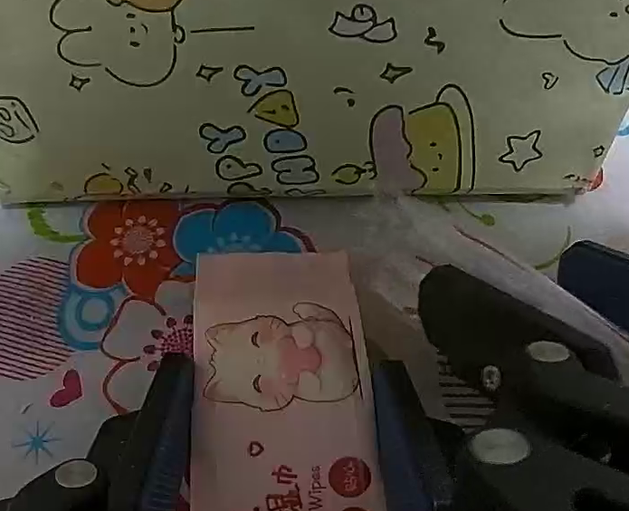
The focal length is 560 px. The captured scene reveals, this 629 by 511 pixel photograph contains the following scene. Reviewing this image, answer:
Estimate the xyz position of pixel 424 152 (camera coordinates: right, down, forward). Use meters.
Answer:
(0.031, -0.028, 0.152)

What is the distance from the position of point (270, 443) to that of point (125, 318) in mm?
53

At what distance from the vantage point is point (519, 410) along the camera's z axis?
0.08 m

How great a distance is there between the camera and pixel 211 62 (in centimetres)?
12.3

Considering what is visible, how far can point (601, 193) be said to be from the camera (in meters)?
0.18

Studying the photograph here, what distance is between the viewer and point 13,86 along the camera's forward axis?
0.379 feet

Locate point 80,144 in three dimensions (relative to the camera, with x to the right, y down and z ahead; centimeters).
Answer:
(-6.1, -2.9, 13.4)

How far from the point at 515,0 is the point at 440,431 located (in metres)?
0.10

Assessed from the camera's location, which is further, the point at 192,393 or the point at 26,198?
the point at 26,198

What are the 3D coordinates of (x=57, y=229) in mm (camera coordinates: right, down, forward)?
(-77, -7, 154)

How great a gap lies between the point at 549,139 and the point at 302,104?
0.243 ft

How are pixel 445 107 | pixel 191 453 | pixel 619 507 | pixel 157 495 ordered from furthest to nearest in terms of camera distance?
pixel 445 107, pixel 191 453, pixel 157 495, pixel 619 507

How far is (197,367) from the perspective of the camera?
0.392 ft

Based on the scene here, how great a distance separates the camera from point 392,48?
0.410ft

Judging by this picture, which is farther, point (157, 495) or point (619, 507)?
point (157, 495)

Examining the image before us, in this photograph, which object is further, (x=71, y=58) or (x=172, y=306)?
(x=172, y=306)

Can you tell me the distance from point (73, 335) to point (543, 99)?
0.14m

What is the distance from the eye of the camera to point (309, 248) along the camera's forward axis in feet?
0.52

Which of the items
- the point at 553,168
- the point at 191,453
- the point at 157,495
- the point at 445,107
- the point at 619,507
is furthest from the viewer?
the point at 553,168

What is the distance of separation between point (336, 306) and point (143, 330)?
49 millimetres

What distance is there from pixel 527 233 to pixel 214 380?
0.352 ft

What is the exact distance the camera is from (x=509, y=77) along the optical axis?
134 mm

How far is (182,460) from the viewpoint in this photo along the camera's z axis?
0.329 ft
